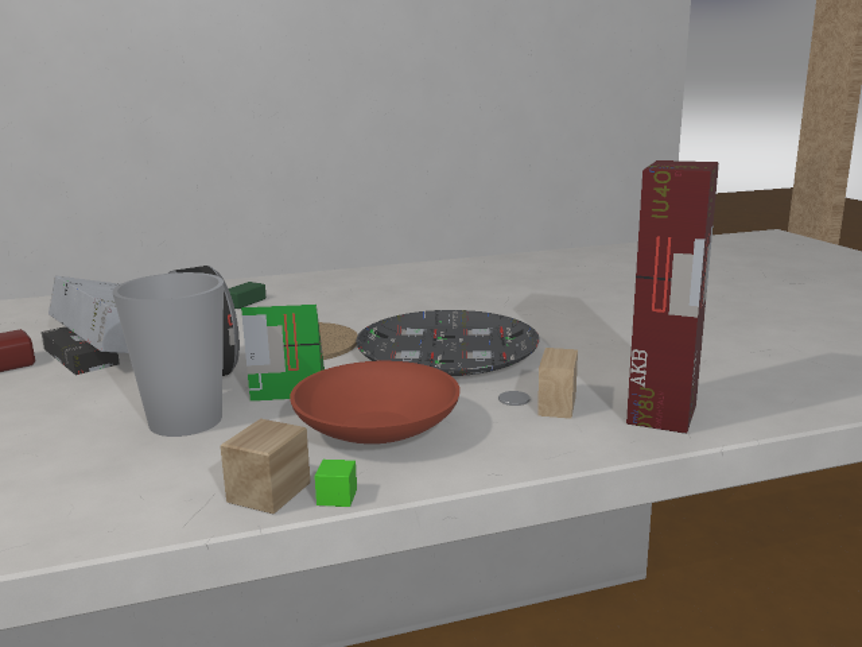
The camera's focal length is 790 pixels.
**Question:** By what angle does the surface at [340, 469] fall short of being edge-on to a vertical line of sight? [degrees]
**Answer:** roughly 89°

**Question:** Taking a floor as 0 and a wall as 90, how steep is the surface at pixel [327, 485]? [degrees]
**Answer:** roughly 90°

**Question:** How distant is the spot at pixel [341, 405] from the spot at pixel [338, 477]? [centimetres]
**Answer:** roughly 12 cm

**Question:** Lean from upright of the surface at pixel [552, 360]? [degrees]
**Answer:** roughly 90°

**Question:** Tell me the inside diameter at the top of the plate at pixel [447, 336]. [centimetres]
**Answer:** roughly 15 cm

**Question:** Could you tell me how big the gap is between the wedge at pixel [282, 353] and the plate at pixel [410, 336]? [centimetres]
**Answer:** roughly 3 cm

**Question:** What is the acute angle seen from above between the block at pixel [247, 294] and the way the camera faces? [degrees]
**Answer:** roughly 31°

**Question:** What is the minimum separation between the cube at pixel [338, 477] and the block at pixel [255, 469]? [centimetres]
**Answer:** roughly 1 cm

